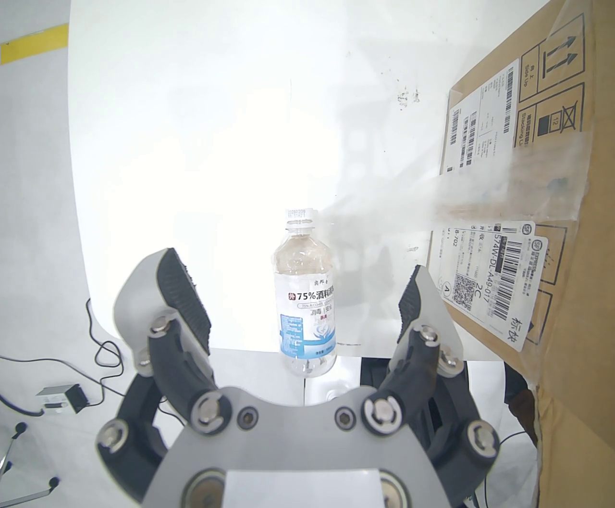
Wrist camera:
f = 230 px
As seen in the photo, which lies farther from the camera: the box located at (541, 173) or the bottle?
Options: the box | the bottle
the bottle
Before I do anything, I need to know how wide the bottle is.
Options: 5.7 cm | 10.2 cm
5.7 cm
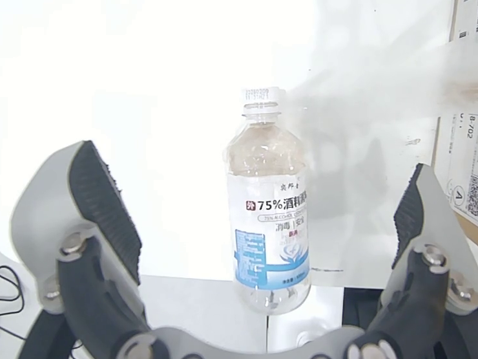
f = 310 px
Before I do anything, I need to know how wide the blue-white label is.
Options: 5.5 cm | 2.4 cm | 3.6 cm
5.5 cm
